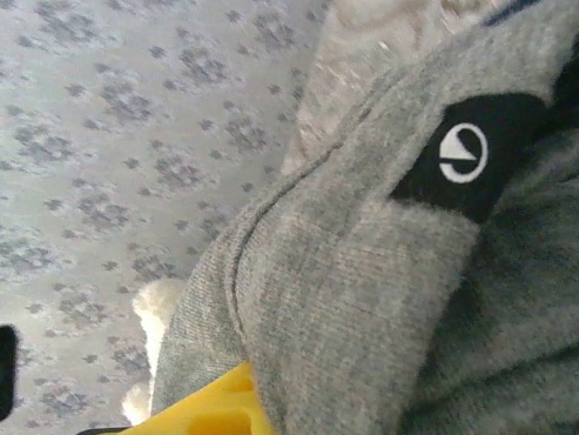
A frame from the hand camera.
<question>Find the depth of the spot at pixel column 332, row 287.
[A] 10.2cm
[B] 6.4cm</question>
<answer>B</answer>
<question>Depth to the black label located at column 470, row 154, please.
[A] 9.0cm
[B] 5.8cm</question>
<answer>B</answer>
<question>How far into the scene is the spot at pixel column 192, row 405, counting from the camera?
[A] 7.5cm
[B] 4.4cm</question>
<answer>A</answer>
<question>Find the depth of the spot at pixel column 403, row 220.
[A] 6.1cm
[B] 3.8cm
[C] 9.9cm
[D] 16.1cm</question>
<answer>A</answer>
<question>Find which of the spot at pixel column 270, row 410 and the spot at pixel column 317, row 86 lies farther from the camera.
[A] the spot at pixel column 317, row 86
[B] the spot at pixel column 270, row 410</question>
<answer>A</answer>
